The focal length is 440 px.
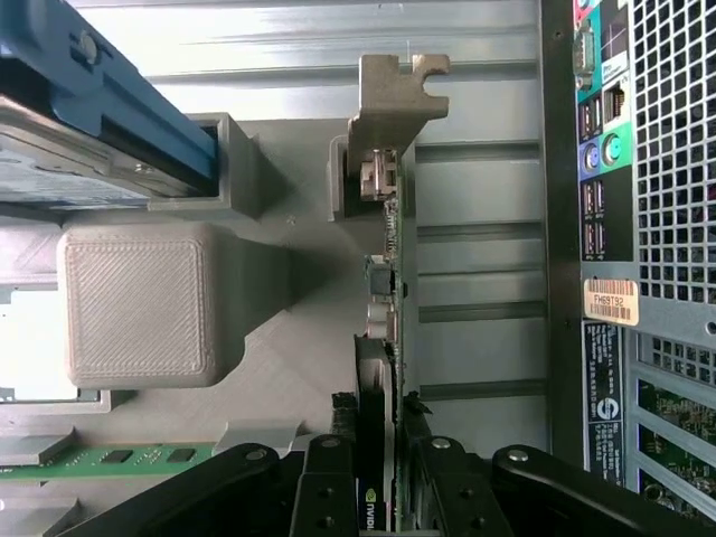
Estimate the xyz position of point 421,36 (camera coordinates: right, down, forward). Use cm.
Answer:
(3.2, -11.8, 21.7)

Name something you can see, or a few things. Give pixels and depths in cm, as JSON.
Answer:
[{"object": "gpu", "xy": [379, 391], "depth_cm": 13.6}]

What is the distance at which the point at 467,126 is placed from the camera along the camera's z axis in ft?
0.72

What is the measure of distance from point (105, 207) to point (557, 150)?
0.21 meters

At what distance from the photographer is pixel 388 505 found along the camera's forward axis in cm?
12.8

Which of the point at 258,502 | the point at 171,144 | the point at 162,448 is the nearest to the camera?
the point at 258,502

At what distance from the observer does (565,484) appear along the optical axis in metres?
0.09

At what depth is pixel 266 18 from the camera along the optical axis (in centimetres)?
21.6

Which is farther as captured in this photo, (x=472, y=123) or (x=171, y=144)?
(x=472, y=123)

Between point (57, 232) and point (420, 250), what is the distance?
175 millimetres

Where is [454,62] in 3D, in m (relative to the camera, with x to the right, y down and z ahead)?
(0.048, -0.105, 0.217)

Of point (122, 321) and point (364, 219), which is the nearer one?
point (122, 321)

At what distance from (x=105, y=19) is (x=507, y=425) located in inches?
11.23

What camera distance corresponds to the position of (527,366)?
0.22 m

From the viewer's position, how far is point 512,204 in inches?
8.62

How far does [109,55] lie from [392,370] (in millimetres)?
111

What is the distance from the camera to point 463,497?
0.271 feet

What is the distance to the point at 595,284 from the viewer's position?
0.625ft
